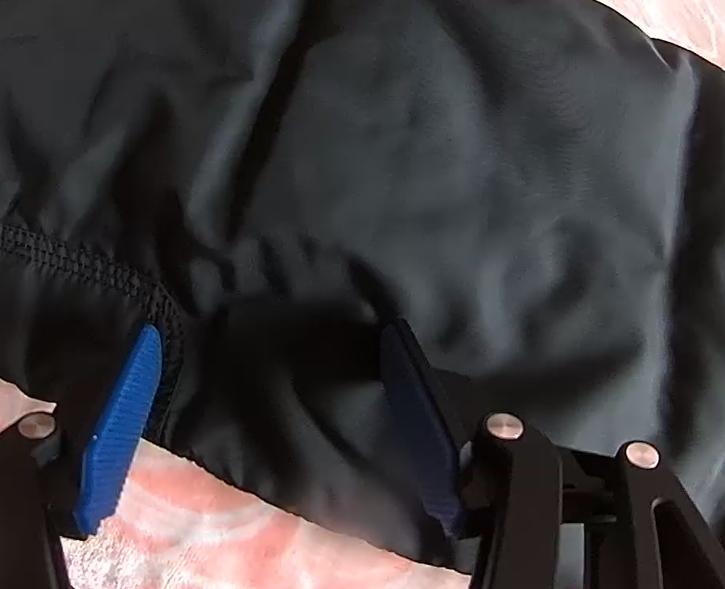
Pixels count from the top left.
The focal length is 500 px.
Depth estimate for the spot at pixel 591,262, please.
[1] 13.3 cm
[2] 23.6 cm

1

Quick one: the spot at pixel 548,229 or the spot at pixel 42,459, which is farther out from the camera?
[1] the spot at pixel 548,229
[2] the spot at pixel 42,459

1

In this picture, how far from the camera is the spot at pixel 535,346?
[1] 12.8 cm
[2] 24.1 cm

1

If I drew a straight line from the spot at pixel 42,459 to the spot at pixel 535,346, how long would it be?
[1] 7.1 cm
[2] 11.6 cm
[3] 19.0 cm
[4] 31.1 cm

2

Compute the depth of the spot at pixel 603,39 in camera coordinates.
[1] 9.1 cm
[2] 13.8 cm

2

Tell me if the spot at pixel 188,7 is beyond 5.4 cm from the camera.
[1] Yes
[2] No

1

